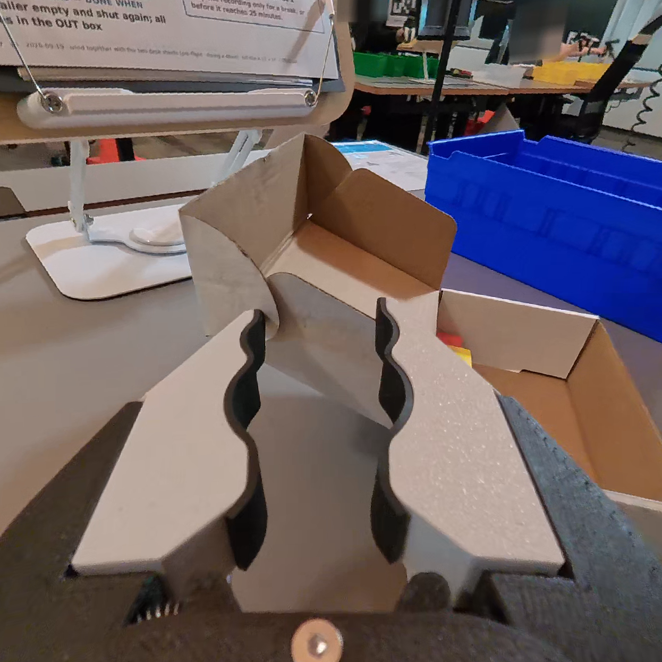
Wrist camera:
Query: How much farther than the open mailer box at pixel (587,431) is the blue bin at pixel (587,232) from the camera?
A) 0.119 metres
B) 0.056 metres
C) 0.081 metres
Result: A
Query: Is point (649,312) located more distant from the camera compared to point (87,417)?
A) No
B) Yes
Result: B
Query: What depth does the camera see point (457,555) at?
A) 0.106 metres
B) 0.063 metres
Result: B
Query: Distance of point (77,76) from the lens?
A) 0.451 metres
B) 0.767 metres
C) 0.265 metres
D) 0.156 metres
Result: C
